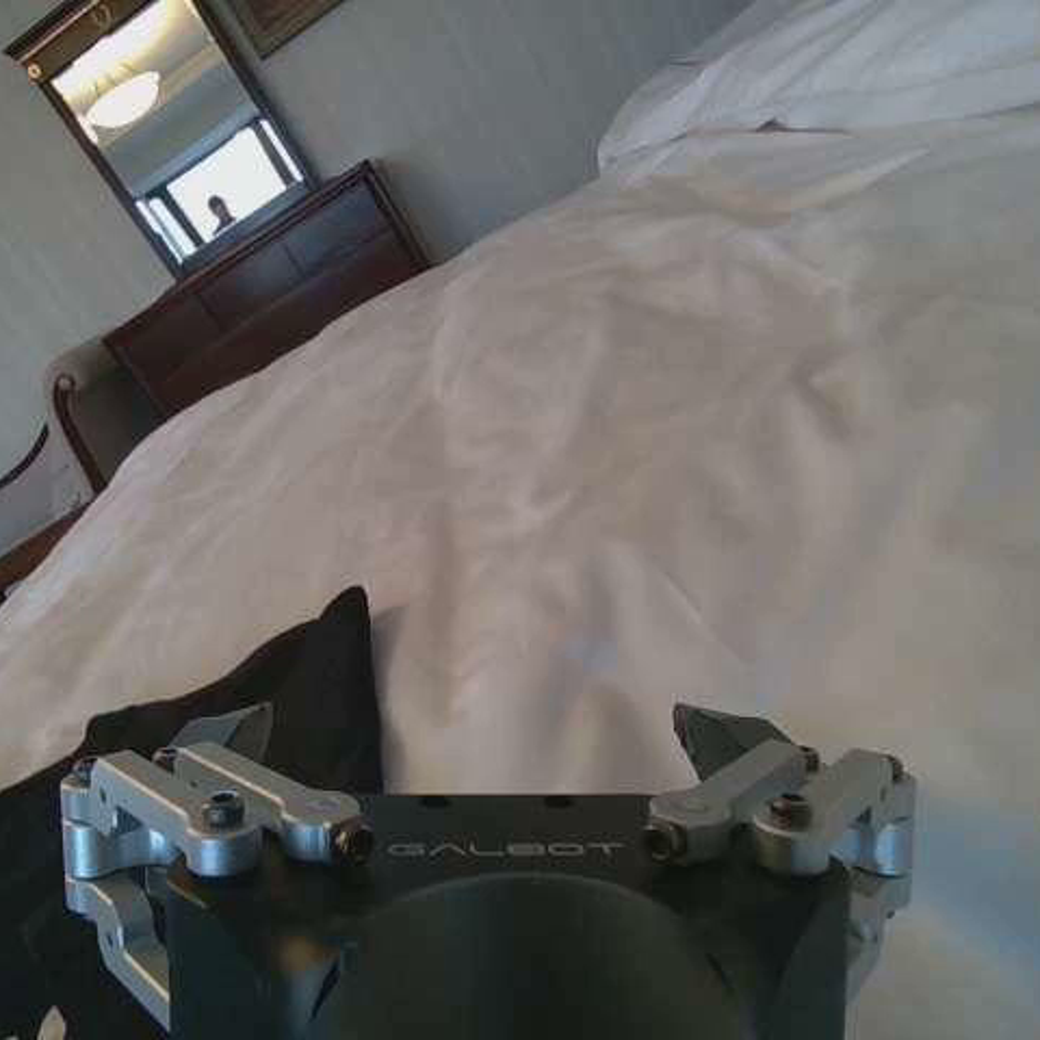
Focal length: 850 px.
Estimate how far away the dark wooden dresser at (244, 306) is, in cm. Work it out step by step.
Physical size ≈ 113.3 cm
Endpoints: (133, 375), (398, 213)
Size in pixels = √((398 − 133)² + (375 − 213)²) = 311 px
Distance = focal length × physical size / size in pixels = 850 × 113.3 / 311 = 309.7 cm
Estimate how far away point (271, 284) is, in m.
3.008
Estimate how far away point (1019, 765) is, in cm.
18.2
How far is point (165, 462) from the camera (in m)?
1.153
